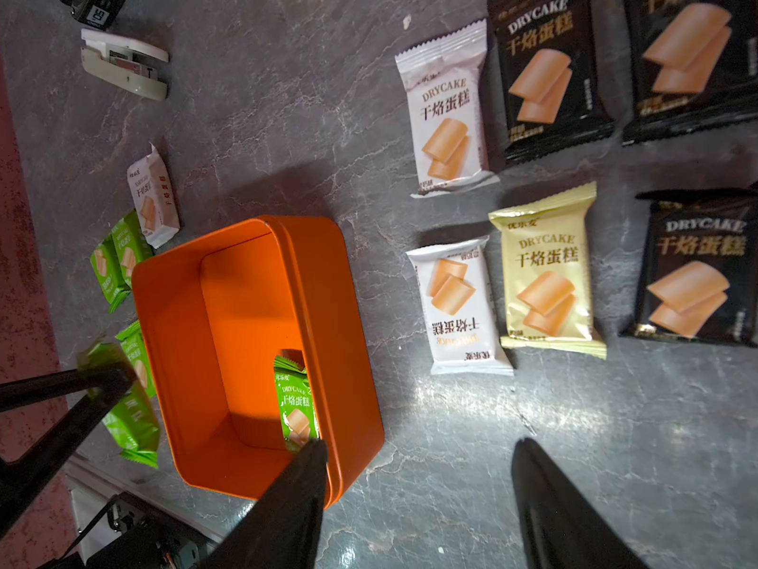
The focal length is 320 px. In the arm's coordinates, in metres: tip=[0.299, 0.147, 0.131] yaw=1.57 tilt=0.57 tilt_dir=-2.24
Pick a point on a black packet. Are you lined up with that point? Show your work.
Black packet: pixel (738, 97)
Spot straight below the gripper: (499, 349)
Offset right in the image ≈ 0.097 m
Offset up in the image ≈ 0.117 m
Image right, in the arm's axes = (cos(yaw), sin(yaw)) = (cos(1.57), sin(1.57)) = (0.001, 1.000)
Image up, in the arm's axes = (-sin(yaw), cos(yaw)) = (-1.000, 0.001)
Move = offset right · image right + offset up · image up = 0.097 · (0.001, 1.000) + 0.117 · (-1.000, 0.001) = (-0.117, 0.097) m
Target = tip + move = (0.299, 0.147) + (-0.117, 0.097) = (0.182, 0.244) m
Distance to move = √((-0.117)² + 0.097²) = 0.152 m
Lined up (within 0.02 m)? 0.152 ≥ 0.02, so no
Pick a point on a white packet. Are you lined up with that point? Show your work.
White packet: pixel (451, 269)
Spot straight below the gripper: (499, 349)
Offset right in the image ≈ -0.030 m
Offset up in the image ≈ 0.044 m
Image right, in the arm's axes = (cos(yaw), sin(yaw)) = (cos(1.57), sin(1.57)) = (0.001, 1.000)
Image up, in the arm's axes = (-sin(yaw), cos(yaw)) = (-1.000, 0.001)
Move = offset right · image right + offset up · image up = -0.030 · (0.001, 1.000) + 0.044 · (-1.000, 0.001) = (-0.044, -0.030) m
Target = tip + move = (0.299, 0.147) + (-0.044, -0.030) = (0.255, 0.117) m
Distance to move = √((-0.044)² + (-0.030)²) = 0.053 m
Lined up (within 0.02 m)? 0.053 ≥ 0.02, so no
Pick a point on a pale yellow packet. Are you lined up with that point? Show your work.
Pale yellow packet: pixel (542, 228)
Spot straight below the gripper: (499, 349)
Offset right in the image ≈ 0.022 m
Offset up in the image ≈ 0.067 m
Image right, in the arm's axes = (cos(yaw), sin(yaw)) = (cos(1.57), sin(1.57)) = (0.001, 1.000)
Image up, in the arm's axes = (-sin(yaw), cos(yaw)) = (-1.000, 0.001)
Move = offset right · image right + offset up · image up = 0.022 · (0.001, 1.000) + 0.067 · (-1.000, 0.001) = (-0.067, 0.022) m
Target = tip + move = (0.299, 0.147) + (-0.067, 0.022) = (0.232, 0.169) m
Distance to move = √((-0.067)² + 0.022²) = 0.071 m
Lined up (within 0.02 m)? 0.071 ≥ 0.02, so no
